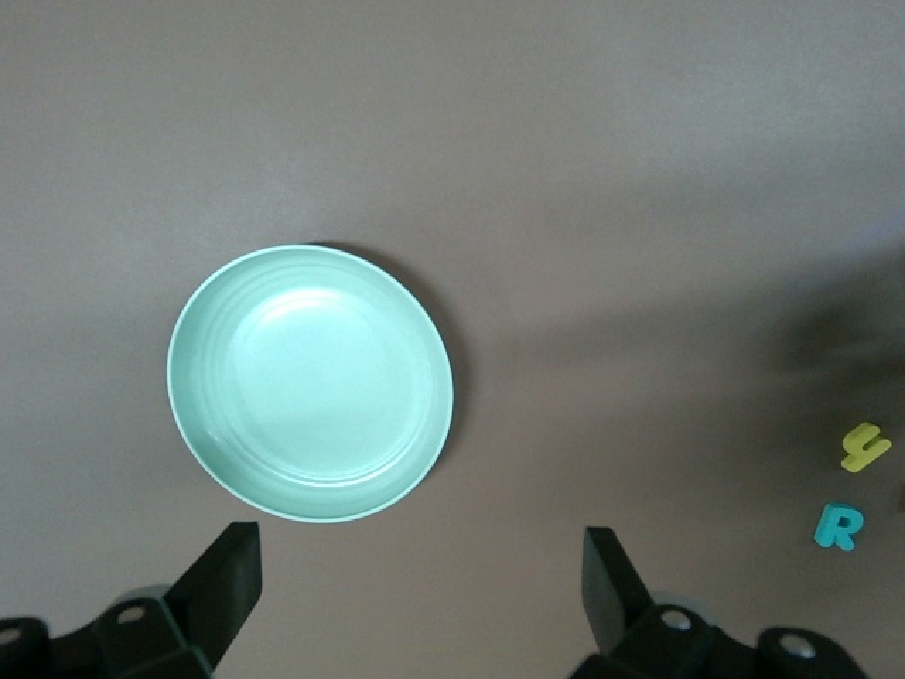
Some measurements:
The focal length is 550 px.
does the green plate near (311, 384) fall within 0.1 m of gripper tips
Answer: nope
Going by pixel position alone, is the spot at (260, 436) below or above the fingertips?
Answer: above
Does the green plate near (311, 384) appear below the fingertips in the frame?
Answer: nope
